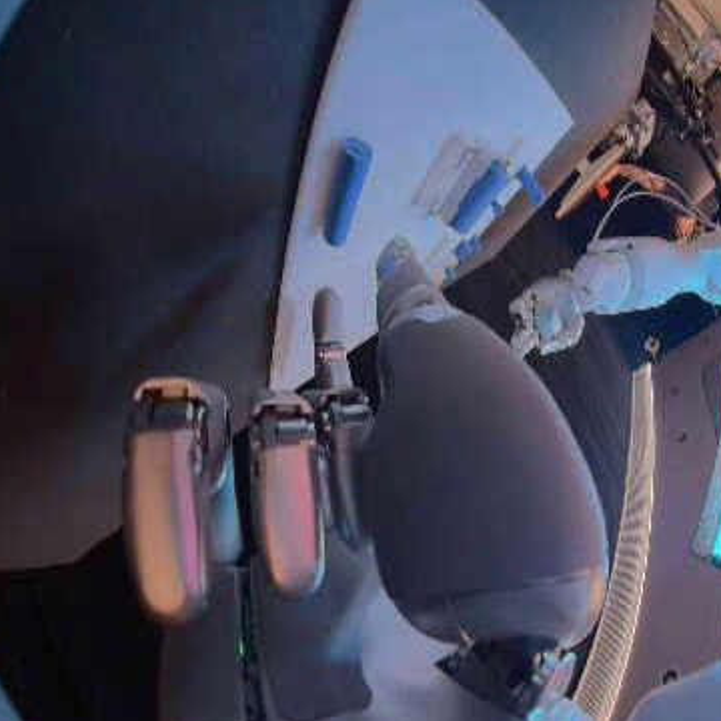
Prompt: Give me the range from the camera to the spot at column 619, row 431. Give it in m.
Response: 1.387 meters.

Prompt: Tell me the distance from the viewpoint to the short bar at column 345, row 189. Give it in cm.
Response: 11.9 centimeters.

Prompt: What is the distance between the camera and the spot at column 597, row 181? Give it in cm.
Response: 99.3 centimeters.

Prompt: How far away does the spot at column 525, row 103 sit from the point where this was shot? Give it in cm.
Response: 15.8 centimeters.

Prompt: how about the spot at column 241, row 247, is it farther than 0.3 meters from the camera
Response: No.

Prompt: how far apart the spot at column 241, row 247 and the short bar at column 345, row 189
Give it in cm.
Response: 5.7 centimeters.

